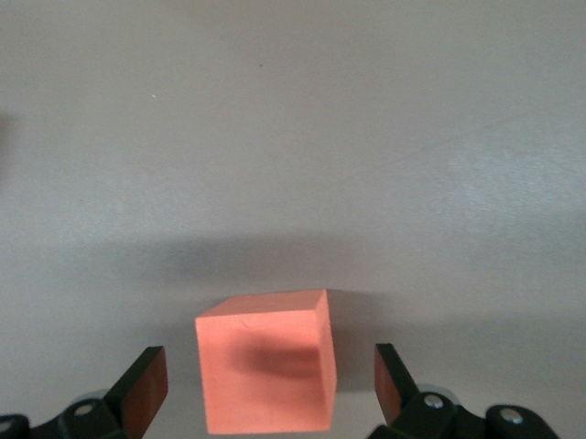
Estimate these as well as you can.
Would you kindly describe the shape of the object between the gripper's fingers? Cube-like block
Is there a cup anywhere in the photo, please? No, there is no cup in the photo.
What distance is the spot at [571, 397] from the camera at? approx. 203mm
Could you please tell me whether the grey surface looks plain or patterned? Plain
From this vantage point, how far off is the spot at [285, 406]? approx. 168mm
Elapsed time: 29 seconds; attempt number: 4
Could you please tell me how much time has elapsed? 29 seconds
Tell me the distance between the camera and the orange block seen at [265, 371]. approx. 170mm
